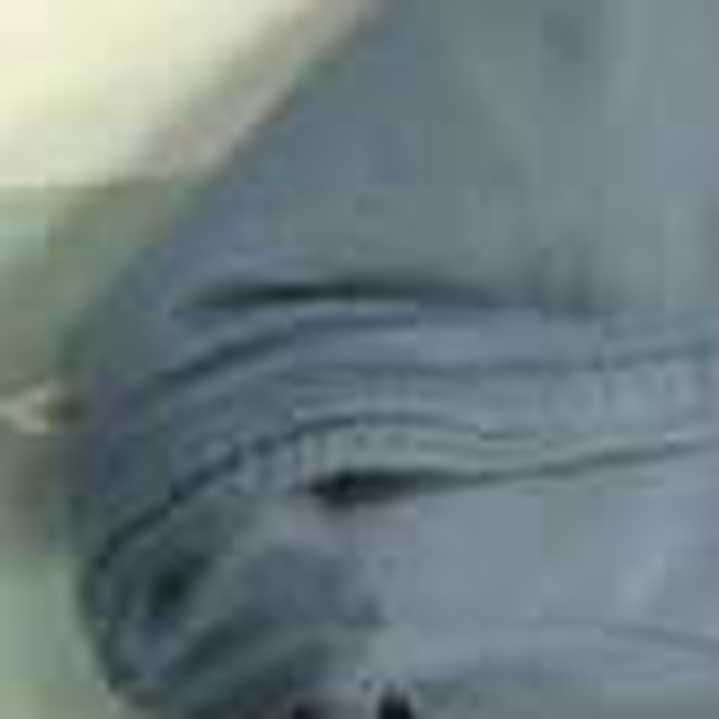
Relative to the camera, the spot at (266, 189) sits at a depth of 16.8 cm.
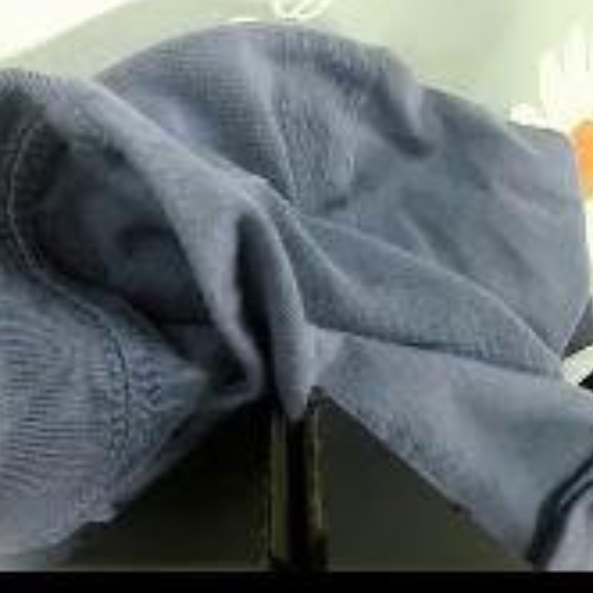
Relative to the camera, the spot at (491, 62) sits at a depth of 29.5 cm.
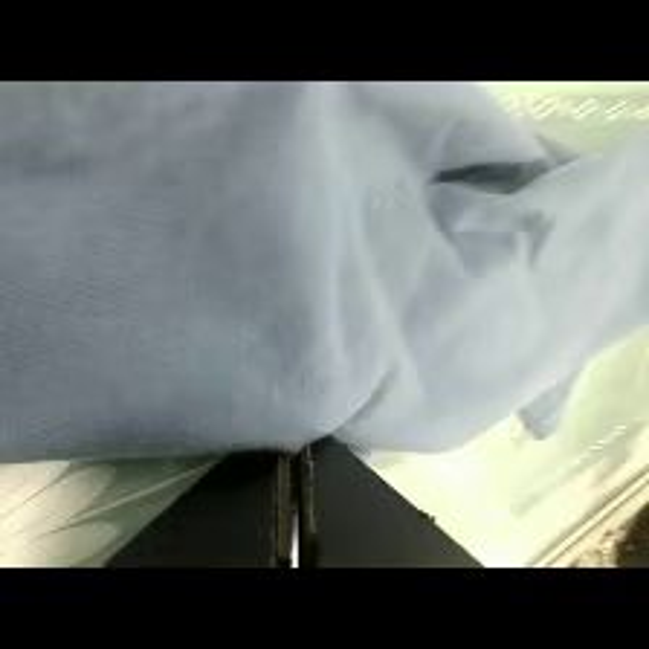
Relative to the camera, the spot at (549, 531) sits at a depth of 49.4 cm.
